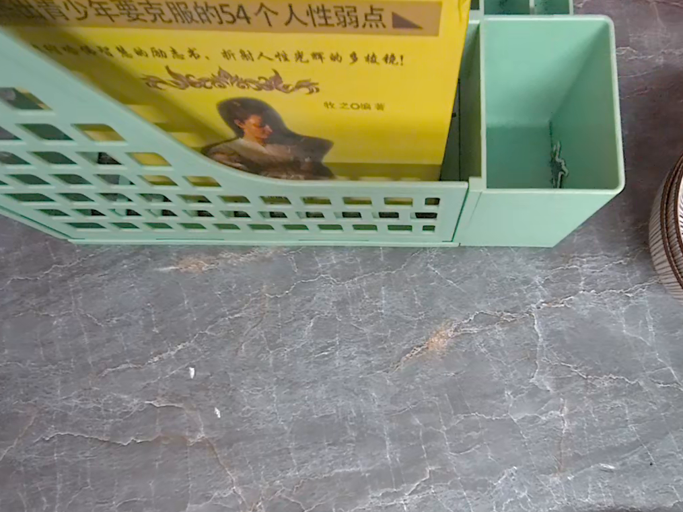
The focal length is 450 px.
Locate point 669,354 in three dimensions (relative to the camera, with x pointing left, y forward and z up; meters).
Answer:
(-0.201, 0.252, -0.057)

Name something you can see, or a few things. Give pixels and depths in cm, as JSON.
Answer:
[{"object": "yellow book", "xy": [244, 26], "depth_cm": 14.6}]

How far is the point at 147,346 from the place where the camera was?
0.301m

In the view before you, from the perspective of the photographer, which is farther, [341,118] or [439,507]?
[439,507]

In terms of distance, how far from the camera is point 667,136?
0.922 feet

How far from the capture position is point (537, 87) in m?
0.258

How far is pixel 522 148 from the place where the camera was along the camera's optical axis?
289 mm

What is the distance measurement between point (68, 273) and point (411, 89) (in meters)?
0.262

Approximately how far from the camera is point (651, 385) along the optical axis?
0.250m

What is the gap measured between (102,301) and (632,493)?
0.345 m

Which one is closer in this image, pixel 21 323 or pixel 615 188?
pixel 615 188

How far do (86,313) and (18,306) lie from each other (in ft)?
0.150

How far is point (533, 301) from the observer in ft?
0.890

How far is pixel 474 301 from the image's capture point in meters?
0.277

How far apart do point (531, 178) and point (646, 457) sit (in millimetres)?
174

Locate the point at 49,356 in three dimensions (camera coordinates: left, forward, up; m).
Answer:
(0.182, 0.309, -0.061)

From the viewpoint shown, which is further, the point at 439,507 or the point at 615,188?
the point at 439,507

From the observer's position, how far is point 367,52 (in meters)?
0.151
